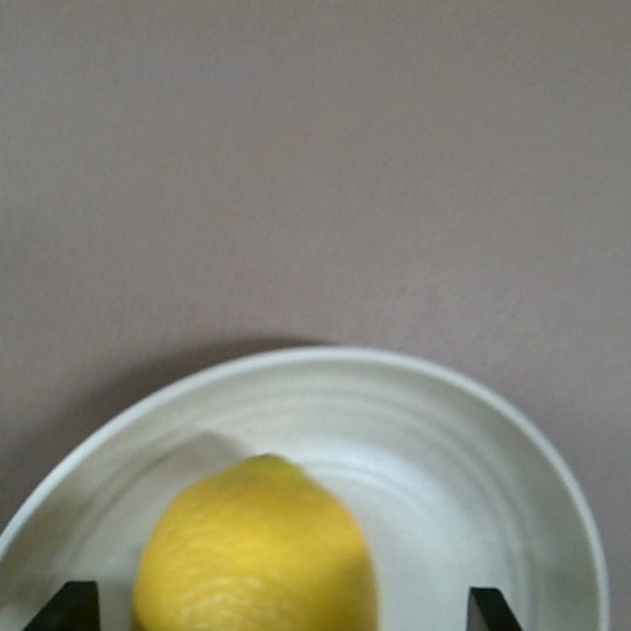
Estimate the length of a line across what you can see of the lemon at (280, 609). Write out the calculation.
Physical size ≈ 5.9 cm
Edge pixels: (130, 609), (378, 609)
Size in the image = 378 − 130 = 248 px
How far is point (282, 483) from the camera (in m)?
0.155
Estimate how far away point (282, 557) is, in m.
0.142
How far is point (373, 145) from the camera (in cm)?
19.0
